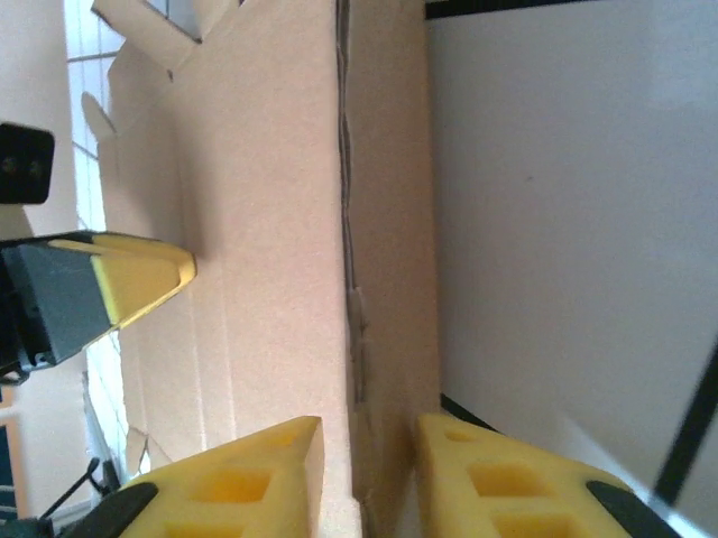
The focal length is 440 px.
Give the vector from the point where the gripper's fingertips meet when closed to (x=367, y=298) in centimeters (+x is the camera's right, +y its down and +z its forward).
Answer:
(0.0, -2.9, 0.0)

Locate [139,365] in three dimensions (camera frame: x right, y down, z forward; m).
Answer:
(-0.192, 0.081, 0.387)

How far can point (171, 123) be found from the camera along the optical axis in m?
0.26

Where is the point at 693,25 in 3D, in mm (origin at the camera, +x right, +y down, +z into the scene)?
(55, -41, 73)

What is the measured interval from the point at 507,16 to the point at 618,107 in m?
0.03

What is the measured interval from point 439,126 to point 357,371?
67mm

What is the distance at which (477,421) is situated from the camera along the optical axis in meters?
0.12

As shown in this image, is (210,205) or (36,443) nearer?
(210,205)

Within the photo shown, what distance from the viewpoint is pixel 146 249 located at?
0.771 ft

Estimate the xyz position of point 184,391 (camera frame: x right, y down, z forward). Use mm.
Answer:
(-117, 79, 297)

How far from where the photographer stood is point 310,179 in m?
0.16

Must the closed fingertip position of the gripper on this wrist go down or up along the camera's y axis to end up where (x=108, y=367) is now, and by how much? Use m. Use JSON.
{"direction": "down", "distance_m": 0.084}

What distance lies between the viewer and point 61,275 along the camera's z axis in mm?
210

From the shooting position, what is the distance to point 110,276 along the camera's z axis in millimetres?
213

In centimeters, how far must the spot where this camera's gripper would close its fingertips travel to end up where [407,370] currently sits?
1.6

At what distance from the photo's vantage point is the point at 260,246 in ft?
0.62

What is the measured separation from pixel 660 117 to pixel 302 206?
11.2 cm

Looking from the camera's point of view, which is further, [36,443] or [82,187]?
[36,443]

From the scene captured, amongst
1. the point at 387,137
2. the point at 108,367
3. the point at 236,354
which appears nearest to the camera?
the point at 387,137

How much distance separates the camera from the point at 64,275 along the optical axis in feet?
0.69

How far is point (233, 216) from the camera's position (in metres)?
0.21

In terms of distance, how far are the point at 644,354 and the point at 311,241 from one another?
4.22 inches

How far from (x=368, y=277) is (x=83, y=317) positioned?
0.18 m

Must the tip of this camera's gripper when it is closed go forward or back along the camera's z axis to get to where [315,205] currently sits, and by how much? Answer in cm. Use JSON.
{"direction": "forward", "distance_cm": 6.2}

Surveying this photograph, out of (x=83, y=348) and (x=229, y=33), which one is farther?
(x=83, y=348)

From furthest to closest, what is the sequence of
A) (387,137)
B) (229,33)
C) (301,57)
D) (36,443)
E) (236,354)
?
(36,443), (236,354), (229,33), (301,57), (387,137)

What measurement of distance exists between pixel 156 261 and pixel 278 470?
0.19 meters
